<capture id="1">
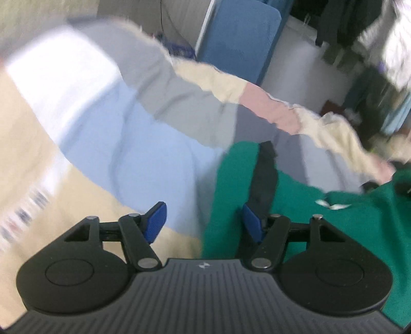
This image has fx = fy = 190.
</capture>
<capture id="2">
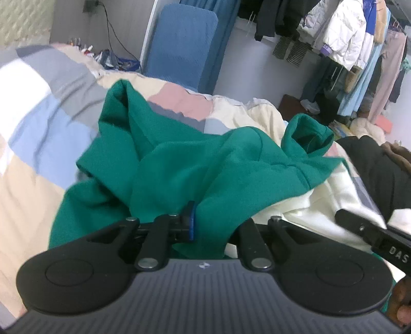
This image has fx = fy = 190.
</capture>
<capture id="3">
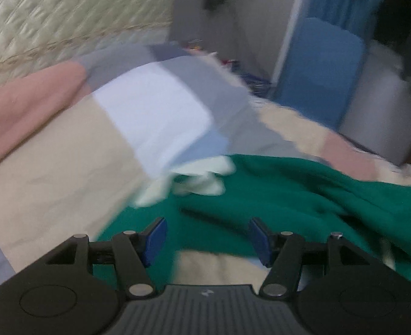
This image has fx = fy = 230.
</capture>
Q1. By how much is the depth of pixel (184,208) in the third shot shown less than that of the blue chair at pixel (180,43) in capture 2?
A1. 79.7 cm

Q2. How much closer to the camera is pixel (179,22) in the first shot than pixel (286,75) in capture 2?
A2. 120.1 cm

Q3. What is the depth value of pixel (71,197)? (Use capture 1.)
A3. 18.4 cm

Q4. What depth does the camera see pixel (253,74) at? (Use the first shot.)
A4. 111.1 cm

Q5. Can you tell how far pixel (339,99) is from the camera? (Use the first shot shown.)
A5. 199.7 cm

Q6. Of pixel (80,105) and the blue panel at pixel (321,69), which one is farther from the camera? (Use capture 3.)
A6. the blue panel at pixel (321,69)

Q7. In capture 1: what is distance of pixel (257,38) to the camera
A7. 96.2 cm

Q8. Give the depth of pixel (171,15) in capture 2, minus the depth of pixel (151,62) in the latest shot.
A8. 53.1 cm

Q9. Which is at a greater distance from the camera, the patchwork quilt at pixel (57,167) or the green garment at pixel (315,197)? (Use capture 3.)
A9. the green garment

